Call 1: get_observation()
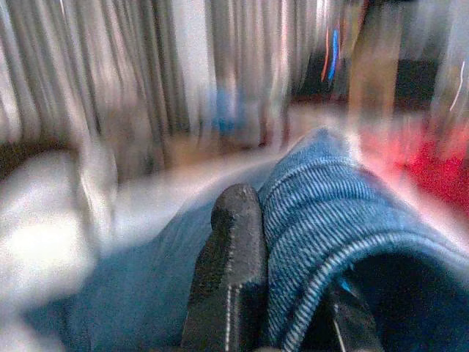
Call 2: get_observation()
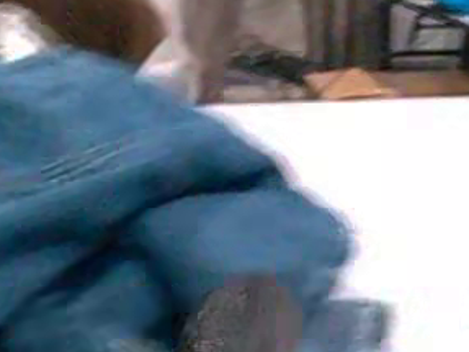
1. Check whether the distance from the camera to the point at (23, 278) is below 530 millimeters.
yep
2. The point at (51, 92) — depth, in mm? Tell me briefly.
Roughly 358 millimeters.
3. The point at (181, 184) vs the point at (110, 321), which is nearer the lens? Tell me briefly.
Pretty sure it's the point at (110, 321).
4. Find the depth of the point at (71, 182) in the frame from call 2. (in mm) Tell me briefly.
Approximately 269 millimeters.
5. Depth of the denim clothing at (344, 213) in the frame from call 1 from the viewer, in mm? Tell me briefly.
Close to 65 millimeters.
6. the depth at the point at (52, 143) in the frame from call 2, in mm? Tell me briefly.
Roughly 324 millimeters.
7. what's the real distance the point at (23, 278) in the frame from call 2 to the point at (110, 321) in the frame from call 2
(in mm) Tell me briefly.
Approximately 39 millimeters.
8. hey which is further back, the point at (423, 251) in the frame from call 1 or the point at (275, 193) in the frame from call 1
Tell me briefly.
That would be the point at (275, 193) in the frame from call 1.
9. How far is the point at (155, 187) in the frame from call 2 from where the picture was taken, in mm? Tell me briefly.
Around 291 millimeters.
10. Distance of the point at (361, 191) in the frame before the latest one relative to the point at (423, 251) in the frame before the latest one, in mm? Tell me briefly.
Just about 18 millimeters.
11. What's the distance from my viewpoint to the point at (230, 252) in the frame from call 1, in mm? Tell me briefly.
Its depth is about 62 millimeters.
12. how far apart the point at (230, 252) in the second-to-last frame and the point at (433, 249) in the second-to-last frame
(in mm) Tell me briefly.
It's about 41 millimeters.
